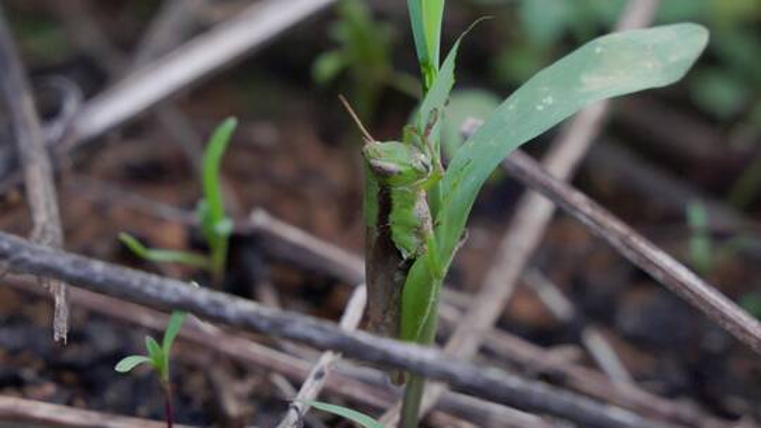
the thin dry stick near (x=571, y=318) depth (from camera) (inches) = 9.1
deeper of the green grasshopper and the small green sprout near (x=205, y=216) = small green sprout
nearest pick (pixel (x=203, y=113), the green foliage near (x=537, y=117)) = green foliage near (x=537, y=117)
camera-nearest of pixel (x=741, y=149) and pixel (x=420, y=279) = pixel (x=420, y=279)
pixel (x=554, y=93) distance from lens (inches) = 6.7
